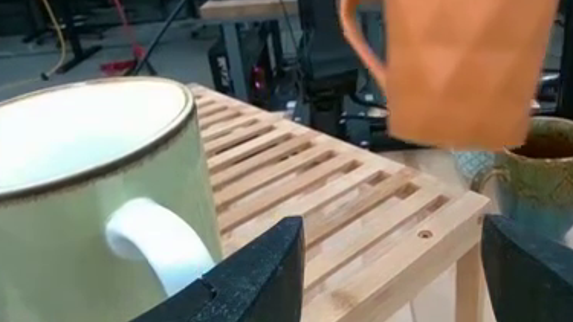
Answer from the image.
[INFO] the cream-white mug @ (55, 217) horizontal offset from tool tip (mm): 96 left
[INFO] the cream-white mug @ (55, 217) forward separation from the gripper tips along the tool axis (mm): 31
